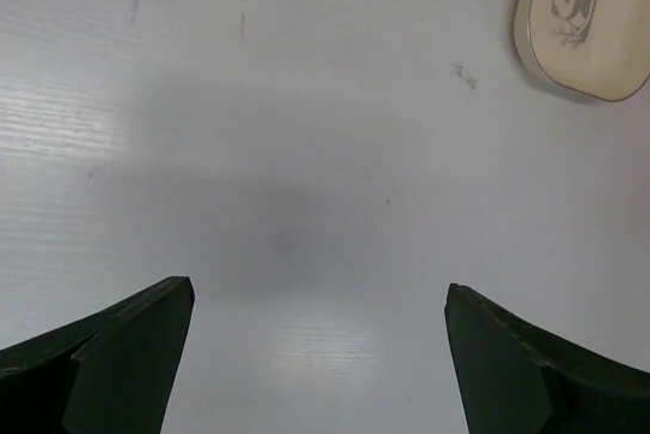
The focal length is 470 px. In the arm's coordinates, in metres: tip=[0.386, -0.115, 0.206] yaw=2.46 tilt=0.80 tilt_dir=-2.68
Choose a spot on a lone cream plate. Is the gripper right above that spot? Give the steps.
Lone cream plate: at (596, 17)
Spot straight below the gripper: (219, 219)
Error right in the picture ≈ 0.322 m
Error up in the picture ≈ 0.162 m
Picture right, in the arm's axes = (cos(yaw), sin(yaw)) = (cos(2.46), sin(2.46)) = (-0.777, 0.630)
Picture up, in the arm's axes = (-sin(yaw), cos(yaw)) = (-0.630, -0.777)
Move = error right × picture right + error up × picture up = 0.322 × (-0.777, 0.630) + 0.162 × (-0.630, -0.777) = (-0.352, 0.077) m
Goal = tip + move = (0.386, -0.115) + (-0.352, 0.077) = (0.034, -0.038) m
Length of the move = √((-0.352)² + 0.077²) = 0.360 m
Lined up (within 0.02 m)? 0.360 ≥ 0.02, so no
